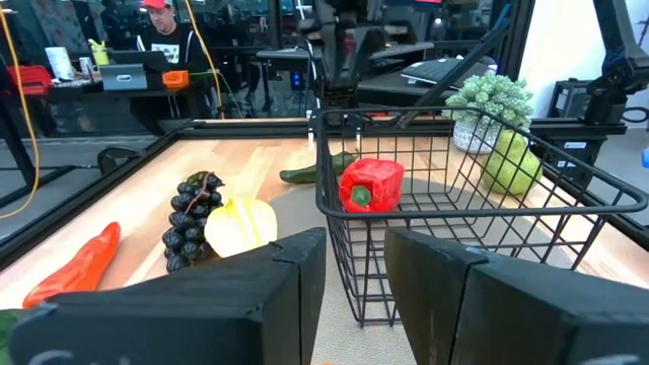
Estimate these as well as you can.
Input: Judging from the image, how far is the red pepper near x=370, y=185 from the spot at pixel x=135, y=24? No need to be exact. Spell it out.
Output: One hundred seventeen inches
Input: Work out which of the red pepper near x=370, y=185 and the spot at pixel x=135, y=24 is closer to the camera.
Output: The red pepper near x=370, y=185
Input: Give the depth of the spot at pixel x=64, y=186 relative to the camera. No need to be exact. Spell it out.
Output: One hundred three inches
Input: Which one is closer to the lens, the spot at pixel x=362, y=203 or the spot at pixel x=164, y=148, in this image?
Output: The spot at pixel x=362, y=203
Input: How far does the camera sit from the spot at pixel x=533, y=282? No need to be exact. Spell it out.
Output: Two inches
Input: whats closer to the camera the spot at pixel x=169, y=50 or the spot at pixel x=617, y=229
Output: The spot at pixel x=617, y=229
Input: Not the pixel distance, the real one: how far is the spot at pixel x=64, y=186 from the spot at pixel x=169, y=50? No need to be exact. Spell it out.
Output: Fifty-eight inches
